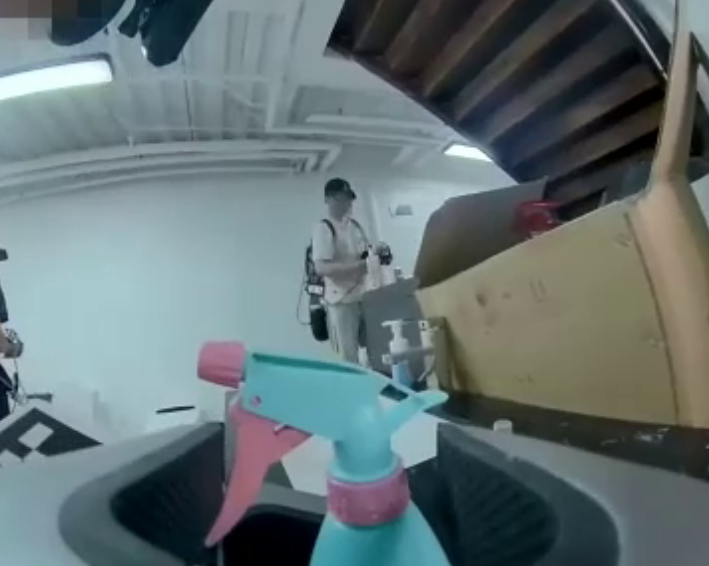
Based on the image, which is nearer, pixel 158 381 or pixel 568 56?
pixel 568 56

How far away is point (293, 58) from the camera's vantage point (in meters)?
1.59

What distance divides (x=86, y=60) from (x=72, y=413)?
2.34 metres

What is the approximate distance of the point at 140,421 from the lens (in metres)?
1.96

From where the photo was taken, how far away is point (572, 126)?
157.6 cm

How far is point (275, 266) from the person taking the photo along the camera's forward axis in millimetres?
2622

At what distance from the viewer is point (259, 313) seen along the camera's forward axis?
2499 millimetres

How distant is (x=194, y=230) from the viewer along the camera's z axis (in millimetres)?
2383

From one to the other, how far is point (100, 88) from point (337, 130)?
6.203ft

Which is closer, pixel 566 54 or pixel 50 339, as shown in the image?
pixel 566 54

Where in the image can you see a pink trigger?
(239, 475)

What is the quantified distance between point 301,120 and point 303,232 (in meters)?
1.00

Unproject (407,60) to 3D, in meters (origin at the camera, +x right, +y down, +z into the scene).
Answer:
(0.361, -1.415, 1.669)

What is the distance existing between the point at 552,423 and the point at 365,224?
279.4cm

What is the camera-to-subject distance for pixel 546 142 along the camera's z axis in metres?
1.77

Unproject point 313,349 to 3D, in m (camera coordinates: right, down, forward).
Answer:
(-0.360, 0.599, 2.628)

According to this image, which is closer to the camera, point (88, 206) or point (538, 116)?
point (538, 116)

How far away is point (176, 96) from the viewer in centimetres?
185.9
